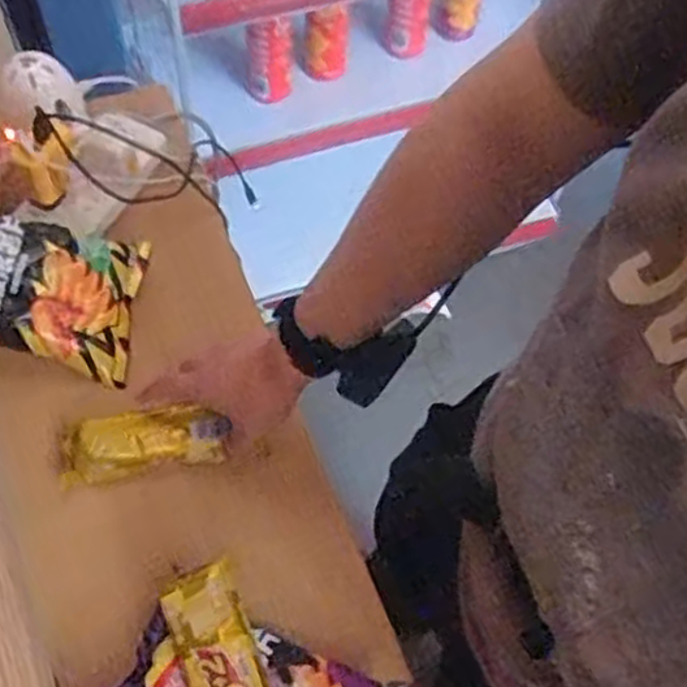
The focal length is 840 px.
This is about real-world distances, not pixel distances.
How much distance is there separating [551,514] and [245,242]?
1.02 meters

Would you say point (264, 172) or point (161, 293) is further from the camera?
point (264, 172)

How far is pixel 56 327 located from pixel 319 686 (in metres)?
0.36

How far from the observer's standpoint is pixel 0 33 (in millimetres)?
1485

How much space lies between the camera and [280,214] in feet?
4.34

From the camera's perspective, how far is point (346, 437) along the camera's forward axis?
0.93 m

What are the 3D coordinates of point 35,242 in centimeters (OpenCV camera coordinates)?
(-26.2, -8.6, 72.0)

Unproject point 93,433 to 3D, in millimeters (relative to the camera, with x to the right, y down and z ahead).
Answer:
(-205, 74, 691)

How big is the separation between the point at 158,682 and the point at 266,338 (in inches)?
10.21

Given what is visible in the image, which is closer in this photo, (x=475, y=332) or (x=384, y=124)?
(x=475, y=332)

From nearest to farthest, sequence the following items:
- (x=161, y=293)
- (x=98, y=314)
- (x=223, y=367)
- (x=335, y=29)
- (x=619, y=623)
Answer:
1. (x=619, y=623)
2. (x=223, y=367)
3. (x=98, y=314)
4. (x=161, y=293)
5. (x=335, y=29)

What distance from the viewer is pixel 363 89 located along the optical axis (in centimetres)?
131.5

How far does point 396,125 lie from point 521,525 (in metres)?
1.02

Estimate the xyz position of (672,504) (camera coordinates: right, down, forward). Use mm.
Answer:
(125, 61, 320)

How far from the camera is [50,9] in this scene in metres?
1.26

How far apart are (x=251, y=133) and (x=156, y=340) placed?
1.559 ft

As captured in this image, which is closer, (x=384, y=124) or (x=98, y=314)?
(x=98, y=314)

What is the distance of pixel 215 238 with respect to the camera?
2.838ft

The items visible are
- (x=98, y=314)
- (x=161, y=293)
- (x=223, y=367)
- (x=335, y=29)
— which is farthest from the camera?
(x=335, y=29)

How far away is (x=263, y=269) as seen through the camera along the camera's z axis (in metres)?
1.38

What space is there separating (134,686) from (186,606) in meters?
0.07

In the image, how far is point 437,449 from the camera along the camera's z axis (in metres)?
0.74

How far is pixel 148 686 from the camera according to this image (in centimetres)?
59.7
